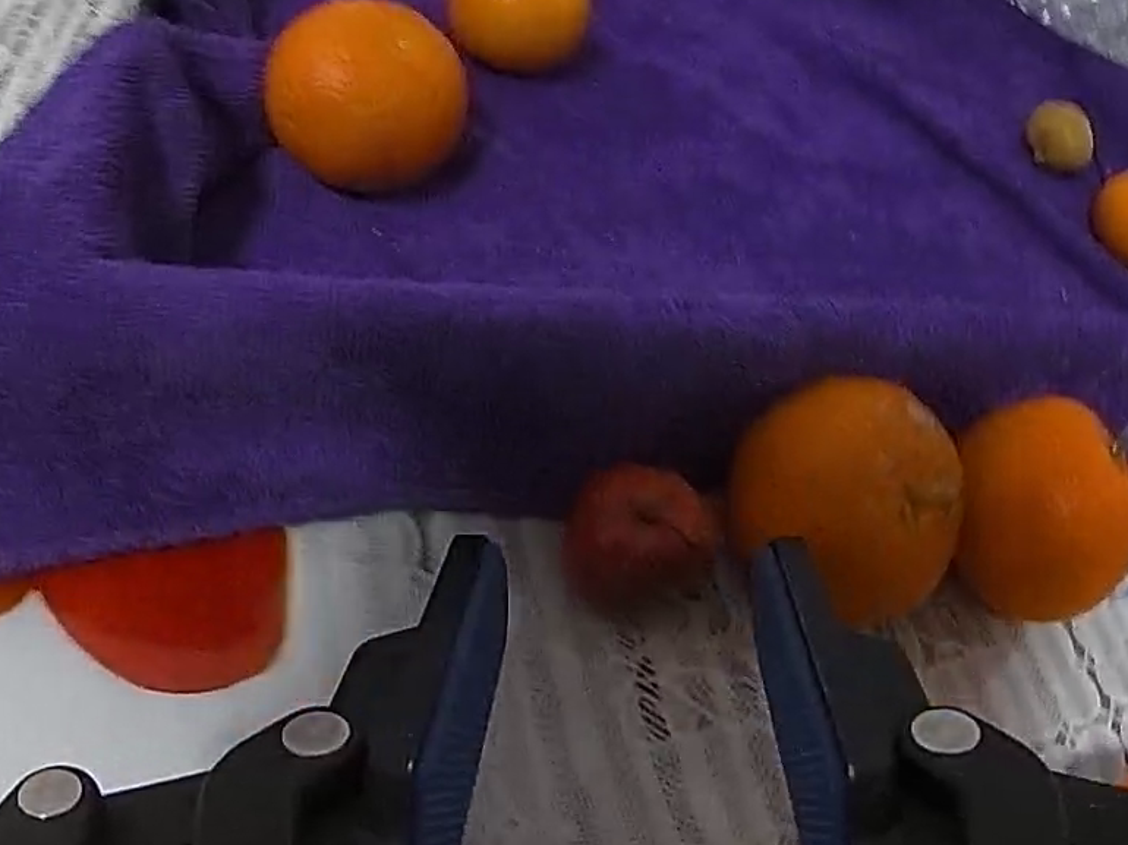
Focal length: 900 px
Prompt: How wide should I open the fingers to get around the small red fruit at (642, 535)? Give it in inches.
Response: 0.9 inches

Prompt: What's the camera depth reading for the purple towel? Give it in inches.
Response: 8.9 inches

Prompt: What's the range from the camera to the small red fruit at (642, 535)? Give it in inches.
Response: 5.1 inches

